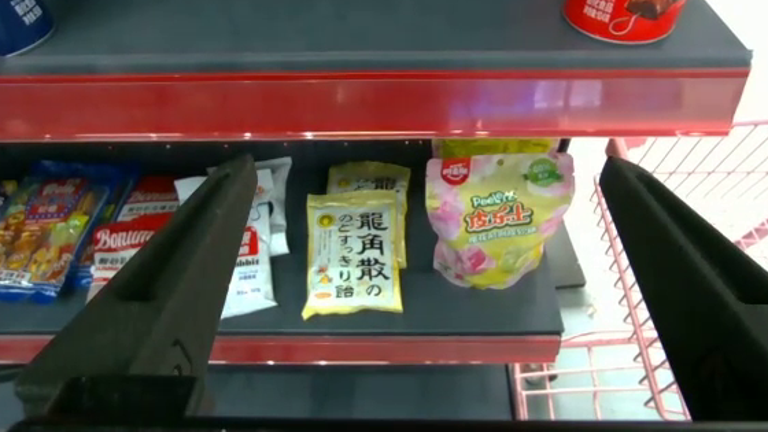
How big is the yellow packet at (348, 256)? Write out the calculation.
True size ≈ 17.7 cm
Endpoints: (345, 193), (352, 311)
Apparent size = √((352 − 345)² + (311 − 193)²) = 118 px
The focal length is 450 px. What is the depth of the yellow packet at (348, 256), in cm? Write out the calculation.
Depth = focal length × true size / apparent size = 450 × 17.7 / 118 = 67.5 cm
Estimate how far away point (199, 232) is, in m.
0.094
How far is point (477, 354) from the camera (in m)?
0.651
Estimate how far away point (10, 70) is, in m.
0.262
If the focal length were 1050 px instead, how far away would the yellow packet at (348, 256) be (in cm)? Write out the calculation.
Depth = focal length × true size / apparent size = 1050 × 17.7 / 118 = 157.5 cm
